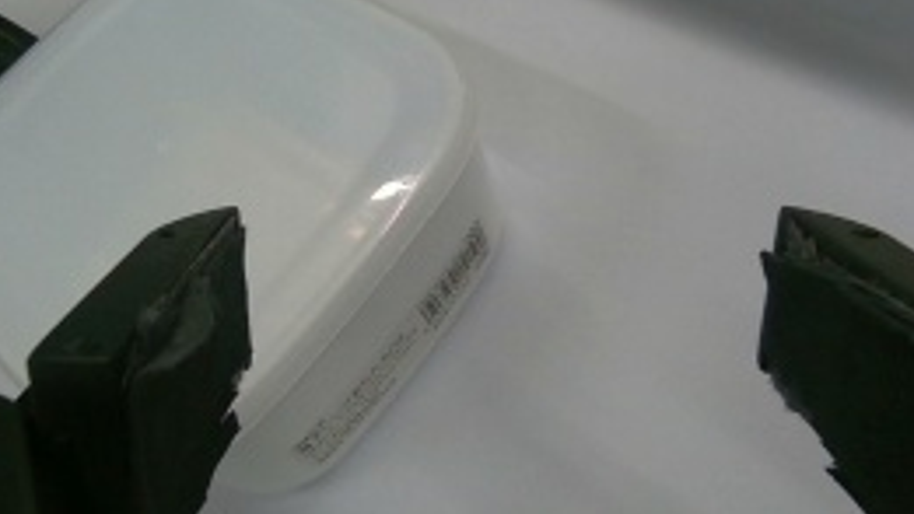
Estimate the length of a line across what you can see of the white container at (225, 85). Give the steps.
True size ≈ 13.2 cm
Opposite edges: (31, 54), (416, 362)
Apparent size = √((416 - 31)² + (362 - 54)²) = 493 px
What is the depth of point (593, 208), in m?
0.21
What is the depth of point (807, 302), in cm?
8.7
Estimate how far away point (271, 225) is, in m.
0.16
